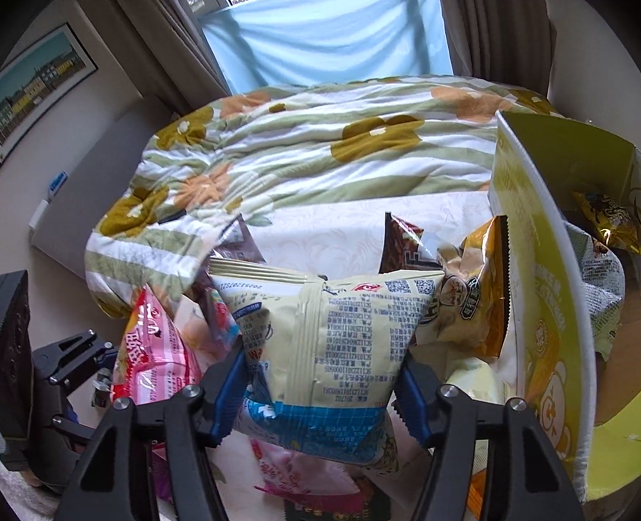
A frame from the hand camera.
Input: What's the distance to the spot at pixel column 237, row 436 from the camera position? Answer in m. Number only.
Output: 0.205
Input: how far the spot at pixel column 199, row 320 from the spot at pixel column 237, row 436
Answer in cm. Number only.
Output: 15.5
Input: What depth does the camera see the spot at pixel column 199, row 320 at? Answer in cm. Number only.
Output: 29.5
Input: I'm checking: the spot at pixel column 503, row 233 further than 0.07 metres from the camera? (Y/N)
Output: Y
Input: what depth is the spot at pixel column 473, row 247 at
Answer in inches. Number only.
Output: 6.6
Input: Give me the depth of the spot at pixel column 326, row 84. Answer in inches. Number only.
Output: 38.8
